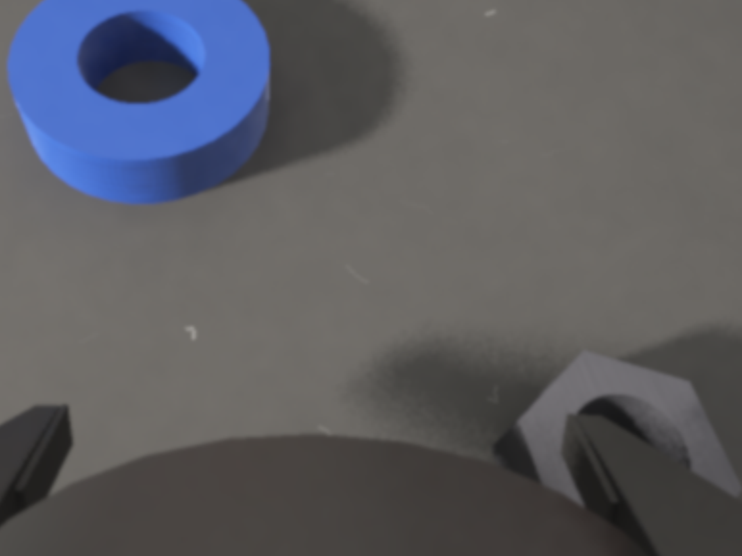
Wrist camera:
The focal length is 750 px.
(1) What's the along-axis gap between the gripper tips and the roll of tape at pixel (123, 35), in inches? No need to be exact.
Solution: around 4 in
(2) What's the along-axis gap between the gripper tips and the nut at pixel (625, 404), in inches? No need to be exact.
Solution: around 1 in
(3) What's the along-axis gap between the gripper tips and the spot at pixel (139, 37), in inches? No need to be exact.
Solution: around 4 in
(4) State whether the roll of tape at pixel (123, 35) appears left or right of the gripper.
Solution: left
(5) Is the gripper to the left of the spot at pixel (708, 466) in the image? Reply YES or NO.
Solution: YES
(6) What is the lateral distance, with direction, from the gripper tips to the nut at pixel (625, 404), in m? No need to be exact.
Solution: right: 0.06 m
